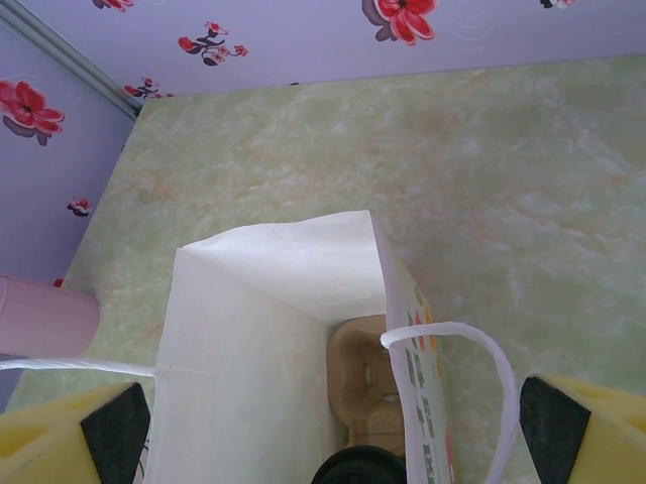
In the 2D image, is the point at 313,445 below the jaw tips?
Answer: Yes.
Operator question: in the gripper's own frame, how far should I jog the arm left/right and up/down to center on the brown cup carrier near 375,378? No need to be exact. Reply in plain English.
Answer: To line the gripper up with the brown cup carrier near 375,378 in its own frame, it should move 0.05 meters to the right and 0.23 meters down.
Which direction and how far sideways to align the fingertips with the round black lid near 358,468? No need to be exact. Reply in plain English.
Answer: The horizontal offset in the image from the tool tip to the round black lid near 358,468 is 0.02 meters to the right.
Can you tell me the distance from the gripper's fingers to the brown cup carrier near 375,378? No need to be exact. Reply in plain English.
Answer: Measured at the fingertips, my distance to the brown cup carrier near 375,378 is 0.33 meters.
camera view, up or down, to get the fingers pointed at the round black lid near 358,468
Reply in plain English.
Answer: In this camera frame, the fingers aim at the round black lid near 358,468 once they move down.
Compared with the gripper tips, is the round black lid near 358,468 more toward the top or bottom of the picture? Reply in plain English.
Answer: The round black lid near 358,468 is closer to the bottom edge than the gripper tips.
